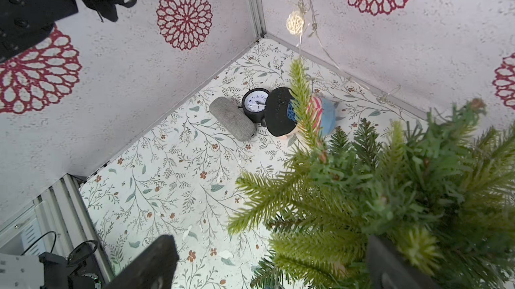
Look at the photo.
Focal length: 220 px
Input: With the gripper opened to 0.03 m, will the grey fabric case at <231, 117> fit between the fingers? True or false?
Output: false
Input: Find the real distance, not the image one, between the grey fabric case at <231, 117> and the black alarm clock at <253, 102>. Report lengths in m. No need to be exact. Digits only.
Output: 0.07
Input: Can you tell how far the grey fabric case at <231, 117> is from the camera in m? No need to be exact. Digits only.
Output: 0.60
